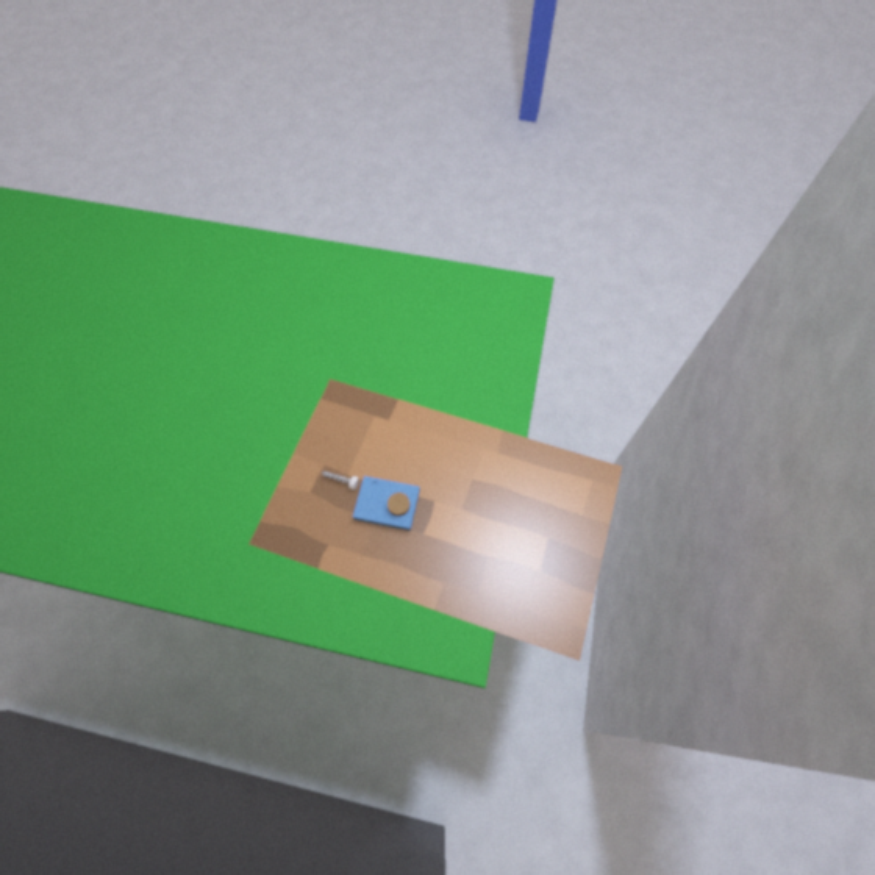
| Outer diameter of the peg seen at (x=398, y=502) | 34 mm |
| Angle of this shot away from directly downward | 26 degrees |
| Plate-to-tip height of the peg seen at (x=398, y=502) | 14 mm |
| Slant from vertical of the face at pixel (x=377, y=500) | 90 degrees |
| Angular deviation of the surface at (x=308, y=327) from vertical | 90 degrees |
